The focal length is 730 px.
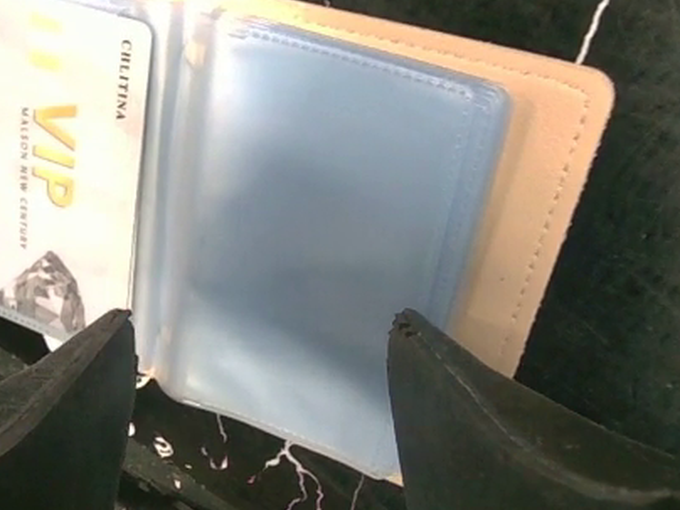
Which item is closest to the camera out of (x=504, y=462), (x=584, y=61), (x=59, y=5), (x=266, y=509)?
(x=504, y=462)

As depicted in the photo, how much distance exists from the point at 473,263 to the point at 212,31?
7.1cm

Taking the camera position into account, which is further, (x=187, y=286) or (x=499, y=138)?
(x=187, y=286)

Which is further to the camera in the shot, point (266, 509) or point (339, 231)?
point (266, 509)

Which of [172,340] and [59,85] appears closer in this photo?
[59,85]

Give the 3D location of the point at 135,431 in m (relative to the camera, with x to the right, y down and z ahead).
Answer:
(-0.060, 0.052, 0.210)

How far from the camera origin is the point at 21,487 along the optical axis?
0.257 ft

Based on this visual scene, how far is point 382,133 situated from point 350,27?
0.070 ft

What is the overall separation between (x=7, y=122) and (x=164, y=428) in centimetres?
9.4

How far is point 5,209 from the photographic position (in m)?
0.181

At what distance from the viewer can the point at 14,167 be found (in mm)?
175

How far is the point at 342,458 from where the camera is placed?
18.4cm

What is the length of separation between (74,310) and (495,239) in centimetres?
10.9

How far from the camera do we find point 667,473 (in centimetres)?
7.3

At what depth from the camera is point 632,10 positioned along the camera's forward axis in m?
0.127

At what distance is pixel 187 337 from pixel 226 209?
38 mm

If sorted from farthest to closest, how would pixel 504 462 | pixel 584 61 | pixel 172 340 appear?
pixel 172 340, pixel 584 61, pixel 504 462

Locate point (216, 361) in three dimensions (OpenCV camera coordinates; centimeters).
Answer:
(-3.1, 2.6, 18.1)

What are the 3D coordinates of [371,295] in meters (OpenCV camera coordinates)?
(0.006, 0.009, 0.158)

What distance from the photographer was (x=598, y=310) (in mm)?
150

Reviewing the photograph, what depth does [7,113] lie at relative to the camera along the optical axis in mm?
170

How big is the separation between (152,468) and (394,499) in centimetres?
7.9

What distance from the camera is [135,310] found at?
0.593ft
